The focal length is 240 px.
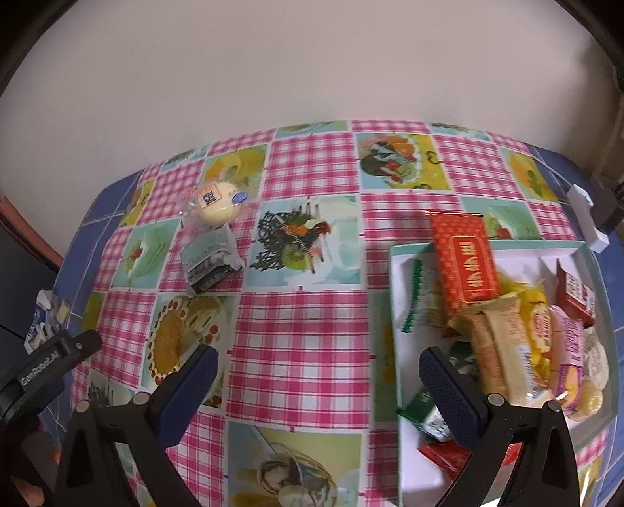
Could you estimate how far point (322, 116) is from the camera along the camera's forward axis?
364mm

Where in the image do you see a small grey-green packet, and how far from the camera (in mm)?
(207,258), 235 mm

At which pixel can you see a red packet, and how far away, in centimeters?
(464, 258), 17.4 centimeters

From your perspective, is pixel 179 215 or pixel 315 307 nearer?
pixel 315 307

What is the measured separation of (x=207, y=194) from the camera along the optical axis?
26.4cm

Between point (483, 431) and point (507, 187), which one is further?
point (507, 187)

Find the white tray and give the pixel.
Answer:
[399,274]

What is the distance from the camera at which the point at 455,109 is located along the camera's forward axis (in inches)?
12.23

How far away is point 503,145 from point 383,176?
26.3cm

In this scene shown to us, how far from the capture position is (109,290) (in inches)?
11.05

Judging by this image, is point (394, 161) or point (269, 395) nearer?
point (269, 395)

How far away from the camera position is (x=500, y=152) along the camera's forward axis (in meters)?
0.292

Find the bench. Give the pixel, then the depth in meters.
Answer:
(304, 353), 0.196 meters

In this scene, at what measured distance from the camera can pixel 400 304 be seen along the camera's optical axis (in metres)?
0.197

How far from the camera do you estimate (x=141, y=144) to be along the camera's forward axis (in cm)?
40.6

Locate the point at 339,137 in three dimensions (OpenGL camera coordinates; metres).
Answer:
(0.040, 0.175, -0.336)

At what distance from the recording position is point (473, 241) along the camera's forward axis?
18.0 centimetres

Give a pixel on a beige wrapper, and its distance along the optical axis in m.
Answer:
[496,353], 0.107 m

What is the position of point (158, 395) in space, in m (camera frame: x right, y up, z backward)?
(-0.053, -0.046, -0.059)

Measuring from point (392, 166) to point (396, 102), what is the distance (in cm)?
13.8

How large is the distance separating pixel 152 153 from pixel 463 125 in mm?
632

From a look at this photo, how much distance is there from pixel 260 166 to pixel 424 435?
1.228 feet
